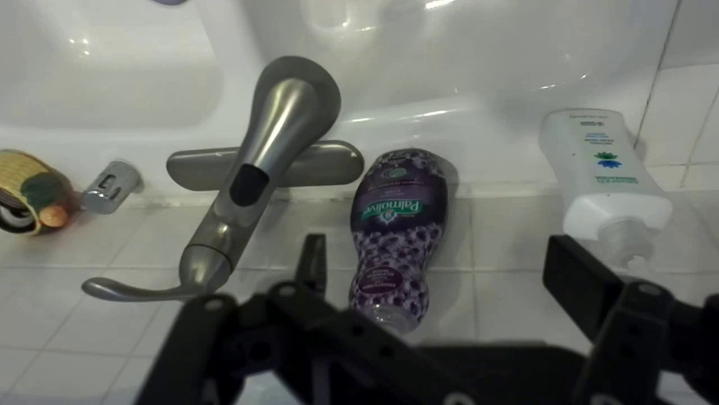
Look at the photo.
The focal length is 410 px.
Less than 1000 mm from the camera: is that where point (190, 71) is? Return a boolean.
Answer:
True
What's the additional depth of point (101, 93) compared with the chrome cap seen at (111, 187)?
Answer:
89 mm.
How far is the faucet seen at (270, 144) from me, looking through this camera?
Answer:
262 mm.
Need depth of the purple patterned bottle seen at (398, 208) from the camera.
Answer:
393 mm.
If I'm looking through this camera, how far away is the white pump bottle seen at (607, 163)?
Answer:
335 mm.
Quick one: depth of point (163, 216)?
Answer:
572 mm.
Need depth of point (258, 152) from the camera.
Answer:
264 mm.
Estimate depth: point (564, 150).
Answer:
367 mm.
